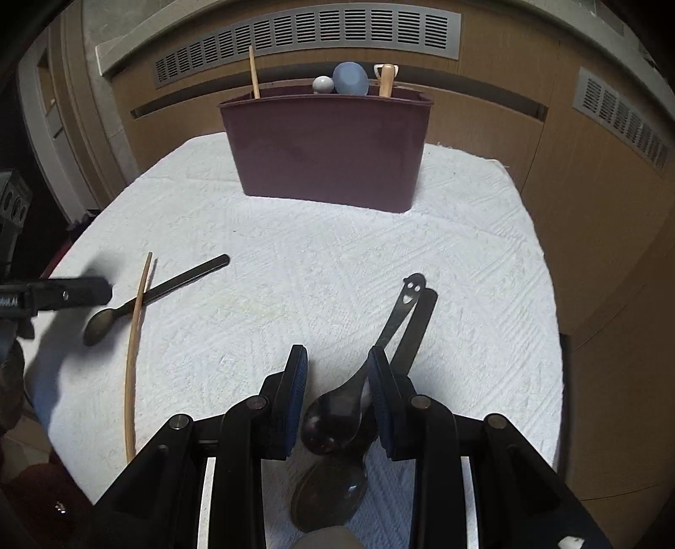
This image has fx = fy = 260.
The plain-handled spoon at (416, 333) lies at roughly 16 cm from the camera.
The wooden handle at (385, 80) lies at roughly 18 cm from the camera.
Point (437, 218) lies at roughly 22 cm from the camera.
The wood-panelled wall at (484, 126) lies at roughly 29 cm from the camera.
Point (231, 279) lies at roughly 19 cm from the camera.
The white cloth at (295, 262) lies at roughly 20 cm from the camera.
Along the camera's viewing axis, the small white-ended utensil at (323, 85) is 19 cm out.
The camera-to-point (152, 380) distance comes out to 14 cm.
